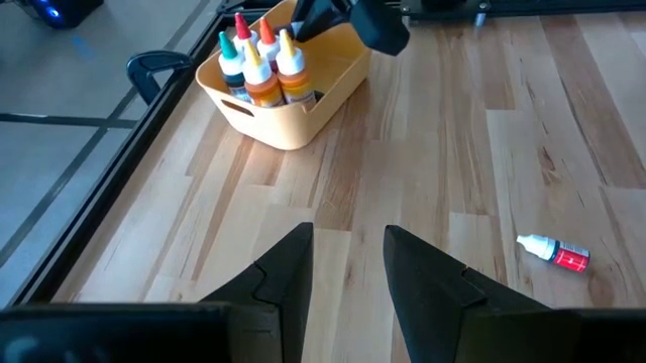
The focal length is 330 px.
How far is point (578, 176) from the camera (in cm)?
31.1
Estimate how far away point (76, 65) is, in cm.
237.1
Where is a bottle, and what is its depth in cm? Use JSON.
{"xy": [293, 75], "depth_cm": 32.9}
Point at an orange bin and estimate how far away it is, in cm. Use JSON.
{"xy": [286, 125], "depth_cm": 34.0}
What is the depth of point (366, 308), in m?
0.267
